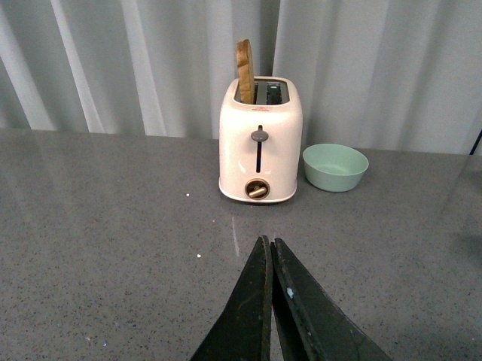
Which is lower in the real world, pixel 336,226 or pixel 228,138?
pixel 336,226
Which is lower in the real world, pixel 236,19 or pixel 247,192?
pixel 247,192
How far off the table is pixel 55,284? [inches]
0.0
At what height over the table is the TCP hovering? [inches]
9.1
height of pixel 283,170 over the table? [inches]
3.1
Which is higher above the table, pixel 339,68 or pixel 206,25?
pixel 206,25
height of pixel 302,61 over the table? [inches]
7.6
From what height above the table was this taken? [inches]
12.0
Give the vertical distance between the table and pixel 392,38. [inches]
9.4
